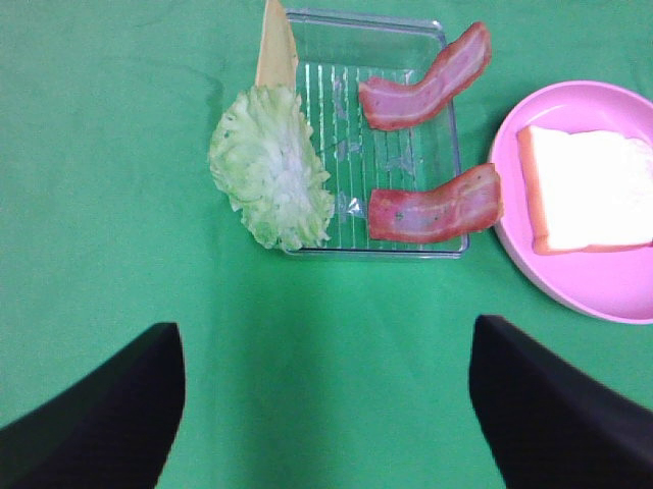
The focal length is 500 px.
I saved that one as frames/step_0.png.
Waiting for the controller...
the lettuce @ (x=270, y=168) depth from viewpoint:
13.0 inches.
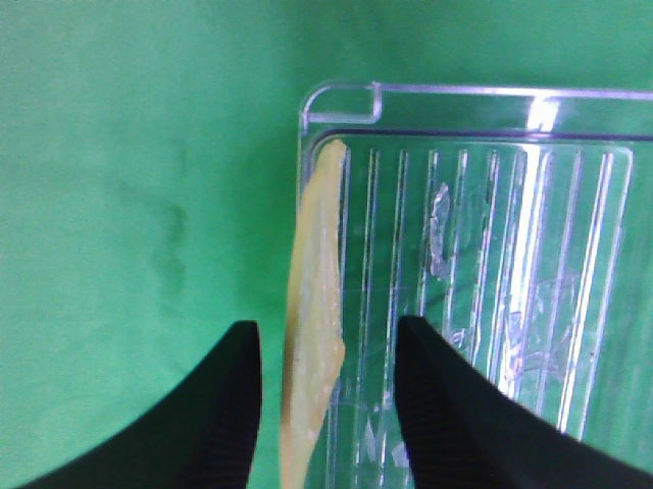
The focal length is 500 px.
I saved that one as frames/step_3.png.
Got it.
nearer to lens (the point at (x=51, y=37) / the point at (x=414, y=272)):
The point at (x=51, y=37).
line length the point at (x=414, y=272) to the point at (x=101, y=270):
4.7 inches.
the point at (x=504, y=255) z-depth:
7.8 inches.
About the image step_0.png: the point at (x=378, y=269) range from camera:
15.3 inches.
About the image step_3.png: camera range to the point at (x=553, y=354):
8.3 inches.
